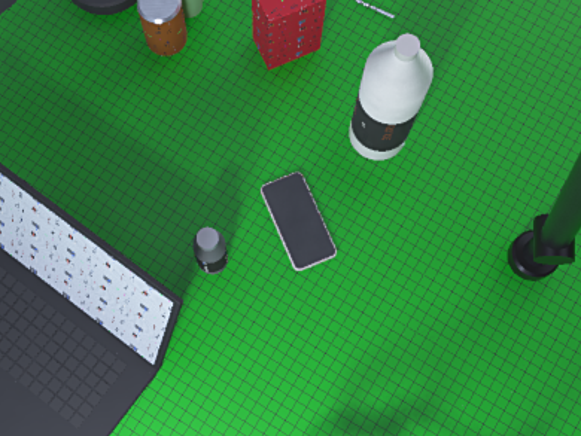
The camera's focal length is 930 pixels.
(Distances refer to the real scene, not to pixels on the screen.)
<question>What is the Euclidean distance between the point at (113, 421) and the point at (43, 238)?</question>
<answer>I get 0.28 m.</answer>
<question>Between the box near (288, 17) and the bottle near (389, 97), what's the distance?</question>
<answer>~0.22 m</answer>
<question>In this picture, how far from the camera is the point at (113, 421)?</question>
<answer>Depth: 1.31 m.</answer>
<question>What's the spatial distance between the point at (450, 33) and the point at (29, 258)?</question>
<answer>Roughly 0.74 m.</answer>
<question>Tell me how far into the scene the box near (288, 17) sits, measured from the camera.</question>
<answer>It's 1.32 m away.</answer>
